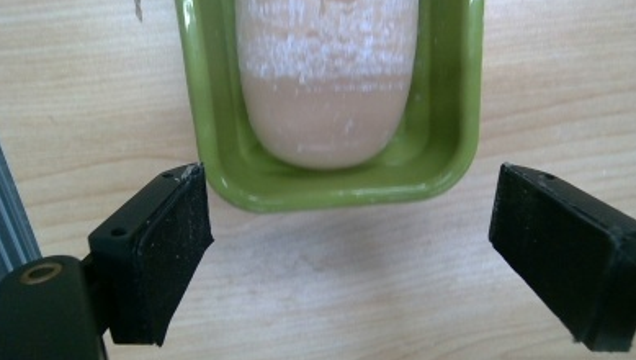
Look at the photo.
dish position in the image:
(327, 190)
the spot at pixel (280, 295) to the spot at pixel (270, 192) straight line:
2.8 inches
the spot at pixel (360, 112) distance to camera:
4.5 inches
